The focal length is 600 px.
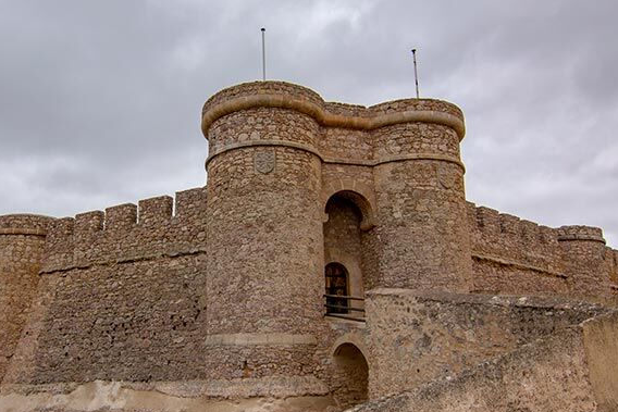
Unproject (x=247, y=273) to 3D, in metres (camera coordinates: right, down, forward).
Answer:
(-1.22, 1.33, 11.76)

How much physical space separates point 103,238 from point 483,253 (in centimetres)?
1035

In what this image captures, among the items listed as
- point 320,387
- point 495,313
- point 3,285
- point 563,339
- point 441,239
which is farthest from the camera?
point 3,285

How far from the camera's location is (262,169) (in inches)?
489

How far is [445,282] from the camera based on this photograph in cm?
1343

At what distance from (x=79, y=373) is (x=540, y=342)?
1173 centimetres

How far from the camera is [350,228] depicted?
48.4ft

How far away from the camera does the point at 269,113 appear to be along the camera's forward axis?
12875 millimetres

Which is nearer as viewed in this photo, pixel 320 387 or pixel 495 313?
pixel 495 313

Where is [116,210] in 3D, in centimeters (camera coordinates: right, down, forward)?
(-528, 11, 1605)

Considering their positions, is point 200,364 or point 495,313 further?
point 200,364

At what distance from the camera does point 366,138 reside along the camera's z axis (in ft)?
48.3

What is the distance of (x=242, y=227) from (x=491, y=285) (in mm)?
7972

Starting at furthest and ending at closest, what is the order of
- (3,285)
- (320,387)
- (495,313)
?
(3,285) > (320,387) > (495,313)

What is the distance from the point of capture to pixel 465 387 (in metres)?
5.98

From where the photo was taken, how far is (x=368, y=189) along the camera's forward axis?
46.9 feet

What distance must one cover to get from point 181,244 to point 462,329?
7.87 meters

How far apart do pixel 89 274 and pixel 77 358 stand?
92.1 inches

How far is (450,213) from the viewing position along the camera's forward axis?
46.0ft

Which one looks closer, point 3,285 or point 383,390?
point 383,390

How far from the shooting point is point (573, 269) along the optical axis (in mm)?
20746

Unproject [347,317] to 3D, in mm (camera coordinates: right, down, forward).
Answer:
(782, 2358, 12750)

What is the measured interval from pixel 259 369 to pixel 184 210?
5.04 m
